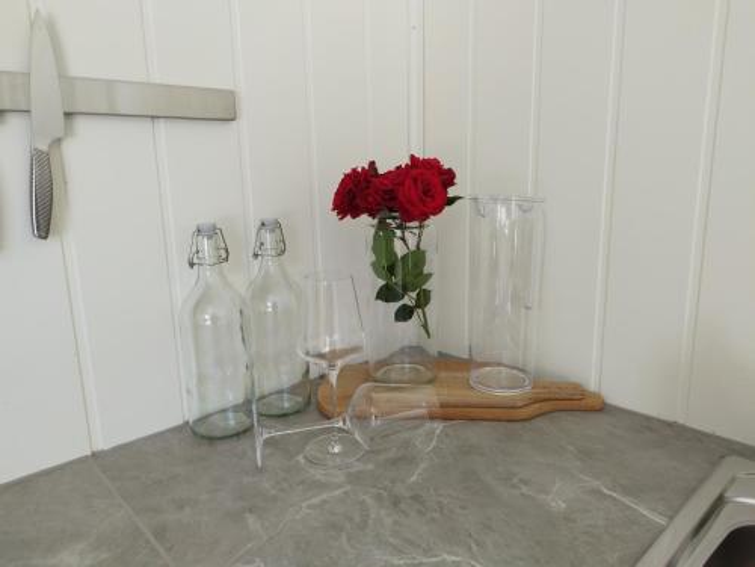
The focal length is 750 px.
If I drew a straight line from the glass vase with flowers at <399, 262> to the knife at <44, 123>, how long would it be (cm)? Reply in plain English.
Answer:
roughly 53.5 centimetres
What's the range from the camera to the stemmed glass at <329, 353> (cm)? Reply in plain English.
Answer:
Approximately 102.8 centimetres.
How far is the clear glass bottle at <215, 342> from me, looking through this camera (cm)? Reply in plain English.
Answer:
Estimated at 110.7 centimetres.
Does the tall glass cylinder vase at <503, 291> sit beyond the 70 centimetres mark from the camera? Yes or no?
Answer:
Yes
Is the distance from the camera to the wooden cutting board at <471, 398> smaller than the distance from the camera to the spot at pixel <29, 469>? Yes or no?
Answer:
No
